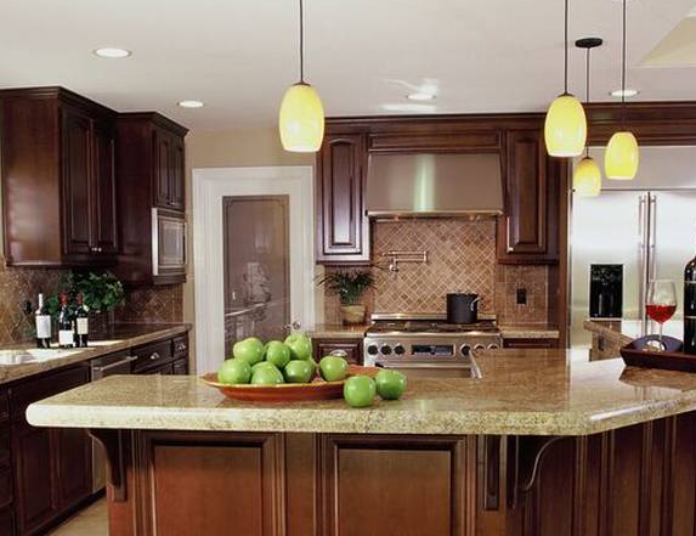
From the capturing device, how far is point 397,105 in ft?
16.3

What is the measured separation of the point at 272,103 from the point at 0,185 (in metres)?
1.72

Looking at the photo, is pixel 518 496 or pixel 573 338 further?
pixel 573 338

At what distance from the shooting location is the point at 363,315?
567 centimetres

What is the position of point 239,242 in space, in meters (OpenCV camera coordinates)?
(-0.84, -0.19, 5.90)

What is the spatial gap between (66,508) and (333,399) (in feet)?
8.73

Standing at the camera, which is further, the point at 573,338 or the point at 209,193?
the point at 209,193

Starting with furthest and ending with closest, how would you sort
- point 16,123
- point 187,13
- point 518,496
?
point 16,123 → point 187,13 → point 518,496

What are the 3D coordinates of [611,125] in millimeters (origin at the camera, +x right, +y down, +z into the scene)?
(1712, -921, 5073)

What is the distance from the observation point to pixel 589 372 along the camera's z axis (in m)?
2.42

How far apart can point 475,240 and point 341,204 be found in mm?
1051

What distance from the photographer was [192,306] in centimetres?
590

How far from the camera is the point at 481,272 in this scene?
18.7 feet

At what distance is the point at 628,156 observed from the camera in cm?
313

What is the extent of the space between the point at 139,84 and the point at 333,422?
3192mm

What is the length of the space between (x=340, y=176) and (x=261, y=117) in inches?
27.1

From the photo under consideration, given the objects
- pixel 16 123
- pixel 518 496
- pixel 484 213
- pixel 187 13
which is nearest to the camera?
pixel 518 496

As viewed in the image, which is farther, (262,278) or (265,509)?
(262,278)

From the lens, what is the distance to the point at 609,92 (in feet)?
15.5

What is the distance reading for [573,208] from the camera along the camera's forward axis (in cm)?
501

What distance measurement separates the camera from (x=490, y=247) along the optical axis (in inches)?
224

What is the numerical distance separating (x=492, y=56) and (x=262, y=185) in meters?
2.45

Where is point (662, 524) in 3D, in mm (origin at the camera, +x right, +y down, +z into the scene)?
(986, 805, 2404)
